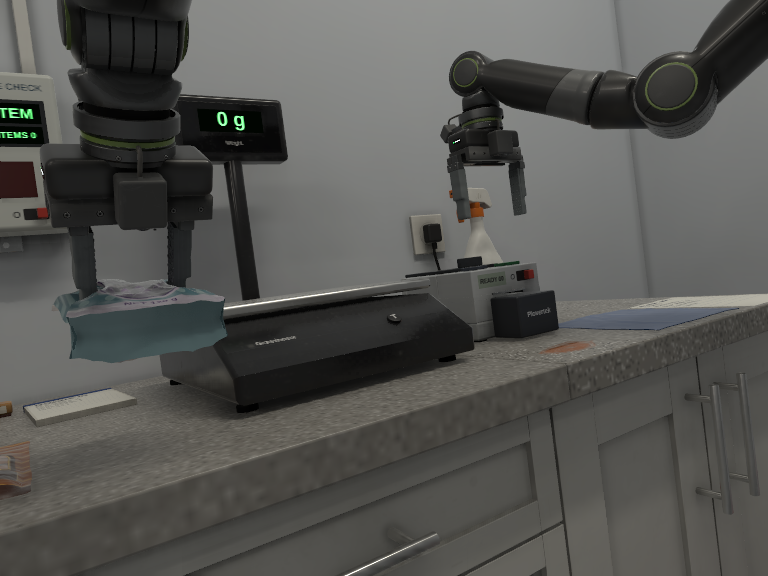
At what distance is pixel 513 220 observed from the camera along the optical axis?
1380 mm

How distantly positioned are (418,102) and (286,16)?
0.326 m

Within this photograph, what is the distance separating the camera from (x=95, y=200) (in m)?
0.398

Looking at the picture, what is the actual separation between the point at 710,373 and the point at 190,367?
0.700 metres

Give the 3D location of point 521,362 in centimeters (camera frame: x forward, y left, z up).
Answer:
(63.3, -15.3, -8.3)

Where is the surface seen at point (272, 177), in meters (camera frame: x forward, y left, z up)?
(1.046, 0.205, 0.203)

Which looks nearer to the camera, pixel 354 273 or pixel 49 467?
pixel 49 467

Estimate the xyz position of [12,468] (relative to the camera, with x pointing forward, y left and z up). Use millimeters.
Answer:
(422, 276, -134)

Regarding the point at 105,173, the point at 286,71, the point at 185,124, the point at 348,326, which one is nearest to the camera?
the point at 105,173

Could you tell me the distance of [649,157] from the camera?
1.617m

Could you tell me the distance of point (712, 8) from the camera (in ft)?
4.698

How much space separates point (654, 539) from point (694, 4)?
1.366 m

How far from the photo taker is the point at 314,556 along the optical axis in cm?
46.9

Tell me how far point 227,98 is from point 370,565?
704mm

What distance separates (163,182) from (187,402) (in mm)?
338

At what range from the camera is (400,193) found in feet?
3.940

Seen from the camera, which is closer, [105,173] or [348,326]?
[105,173]

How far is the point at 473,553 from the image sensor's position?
551mm

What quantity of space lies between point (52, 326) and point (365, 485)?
60.4cm

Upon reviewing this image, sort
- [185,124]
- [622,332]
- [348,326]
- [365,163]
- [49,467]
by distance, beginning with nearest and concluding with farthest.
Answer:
[49,467]
[348,326]
[622,332]
[185,124]
[365,163]

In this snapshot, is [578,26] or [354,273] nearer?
[354,273]

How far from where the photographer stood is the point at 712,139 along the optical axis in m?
1.470

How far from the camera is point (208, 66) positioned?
0.991m
